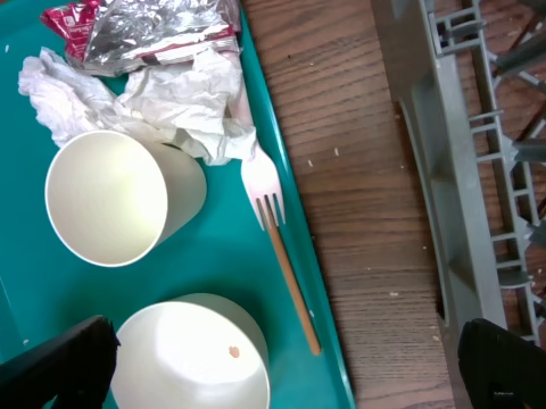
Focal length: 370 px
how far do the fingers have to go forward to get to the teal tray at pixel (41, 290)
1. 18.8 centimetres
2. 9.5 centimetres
1. 18.8 centimetres
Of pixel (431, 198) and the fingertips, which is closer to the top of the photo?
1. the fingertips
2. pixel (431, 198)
2. pixel (431, 198)
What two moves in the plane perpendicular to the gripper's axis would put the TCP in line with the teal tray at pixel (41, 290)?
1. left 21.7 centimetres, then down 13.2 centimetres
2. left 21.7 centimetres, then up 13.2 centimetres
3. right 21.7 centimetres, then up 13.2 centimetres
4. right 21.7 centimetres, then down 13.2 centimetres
1. left 21.7 centimetres, then down 13.2 centimetres
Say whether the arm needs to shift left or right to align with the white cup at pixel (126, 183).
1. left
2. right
1. left
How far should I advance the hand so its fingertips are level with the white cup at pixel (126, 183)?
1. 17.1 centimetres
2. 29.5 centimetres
1. 17.1 centimetres
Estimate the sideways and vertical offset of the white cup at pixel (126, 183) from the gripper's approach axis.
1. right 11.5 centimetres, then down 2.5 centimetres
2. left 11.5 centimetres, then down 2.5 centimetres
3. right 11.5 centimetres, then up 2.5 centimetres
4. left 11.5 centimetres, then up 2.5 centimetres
2. left 11.5 centimetres, then down 2.5 centimetres
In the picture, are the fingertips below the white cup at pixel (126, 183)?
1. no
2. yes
2. yes
